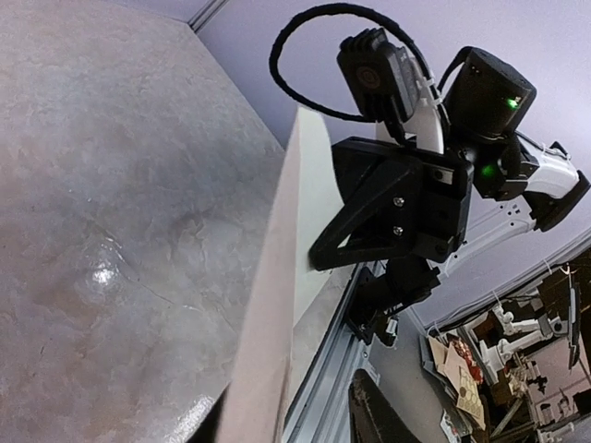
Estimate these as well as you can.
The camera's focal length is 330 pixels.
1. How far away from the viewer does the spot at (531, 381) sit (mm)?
approx. 3208 millimetres
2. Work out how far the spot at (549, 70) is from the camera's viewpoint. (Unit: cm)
approx. 51.9 centimetres
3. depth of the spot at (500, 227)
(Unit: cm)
approx. 47.6 centimetres
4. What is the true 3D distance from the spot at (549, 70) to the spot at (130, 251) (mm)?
approx. 844 millimetres
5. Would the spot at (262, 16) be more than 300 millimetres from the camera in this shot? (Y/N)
Y
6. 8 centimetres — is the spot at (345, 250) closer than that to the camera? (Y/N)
N
